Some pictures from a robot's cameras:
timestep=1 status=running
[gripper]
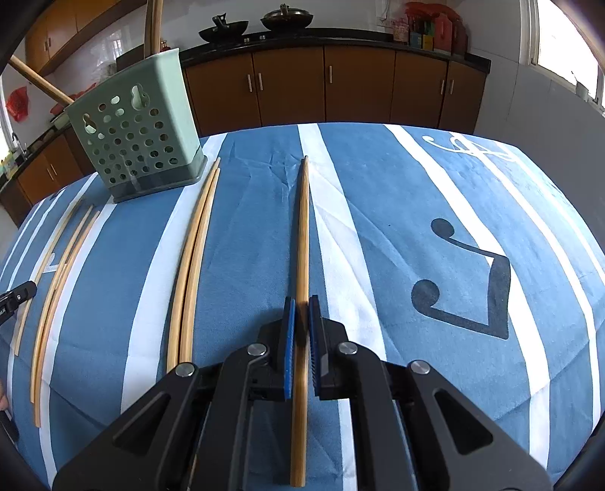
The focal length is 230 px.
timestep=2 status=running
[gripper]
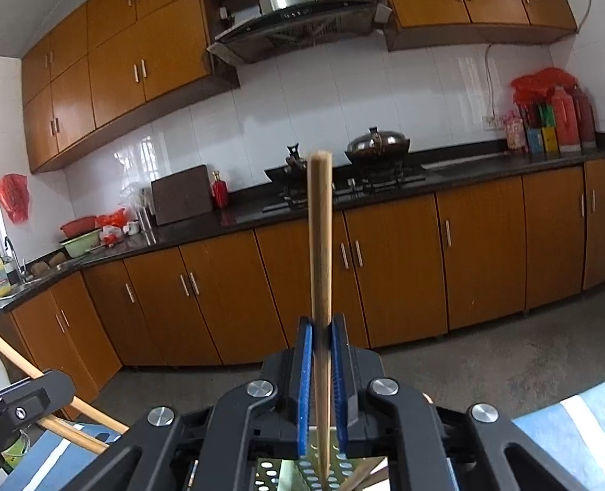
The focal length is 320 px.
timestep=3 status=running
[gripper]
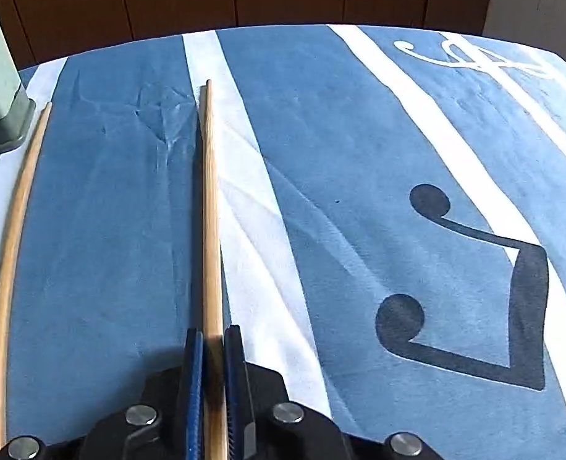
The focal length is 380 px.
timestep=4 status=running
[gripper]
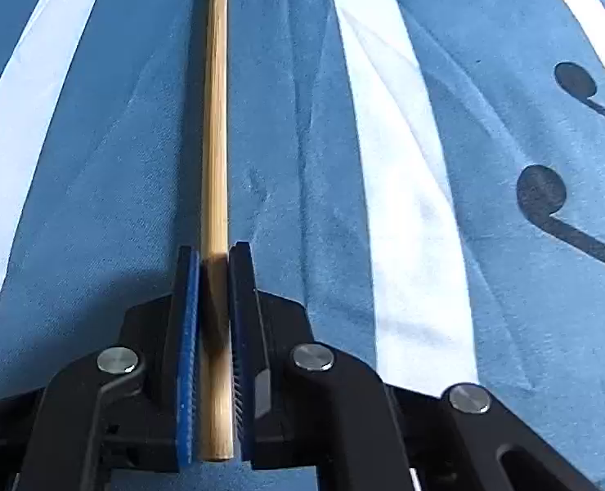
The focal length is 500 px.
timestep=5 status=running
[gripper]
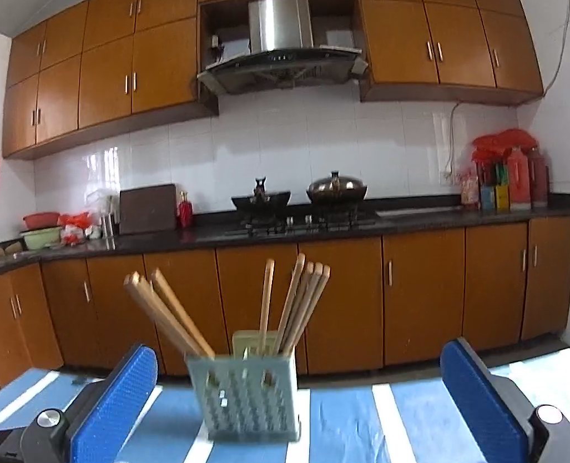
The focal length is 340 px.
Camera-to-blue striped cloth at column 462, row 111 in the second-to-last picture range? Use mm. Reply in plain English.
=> The distance from the camera to the blue striped cloth at column 462, row 111 in the second-to-last picture is 171 mm.
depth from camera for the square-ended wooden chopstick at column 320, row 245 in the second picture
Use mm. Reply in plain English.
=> The camera sees the square-ended wooden chopstick at column 320, row 245 in the second picture at a depth of 104 mm.
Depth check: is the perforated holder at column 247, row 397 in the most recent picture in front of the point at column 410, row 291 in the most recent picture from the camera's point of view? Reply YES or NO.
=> YES
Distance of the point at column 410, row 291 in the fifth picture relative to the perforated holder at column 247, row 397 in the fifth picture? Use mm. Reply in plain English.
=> The vector from the perforated holder at column 247, row 397 in the fifth picture to the point at column 410, row 291 in the fifth picture has a length of 1287 mm.
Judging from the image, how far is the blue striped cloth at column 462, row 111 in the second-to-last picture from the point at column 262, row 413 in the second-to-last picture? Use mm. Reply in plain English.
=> The vector from the blue striped cloth at column 462, row 111 in the second-to-last picture to the point at column 262, row 413 in the second-to-last picture has a length of 134 mm.
